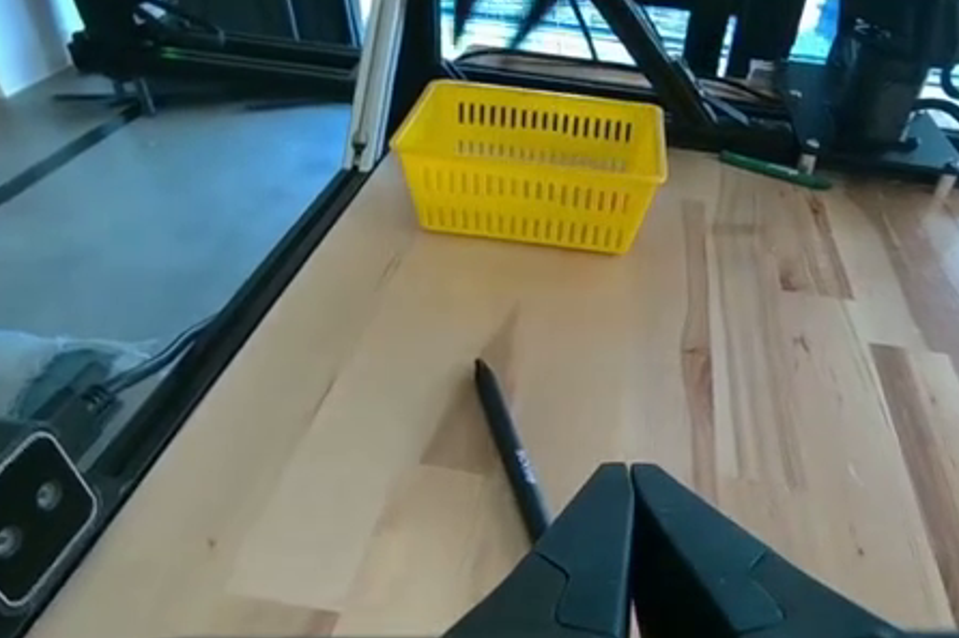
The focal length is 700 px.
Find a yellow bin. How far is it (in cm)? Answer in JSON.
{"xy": [536, 166], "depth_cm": 38.0}
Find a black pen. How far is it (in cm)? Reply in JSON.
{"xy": [517, 465], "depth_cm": 28.4}
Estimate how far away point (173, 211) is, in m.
1.94
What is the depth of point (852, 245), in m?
0.46
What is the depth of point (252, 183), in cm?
208.9
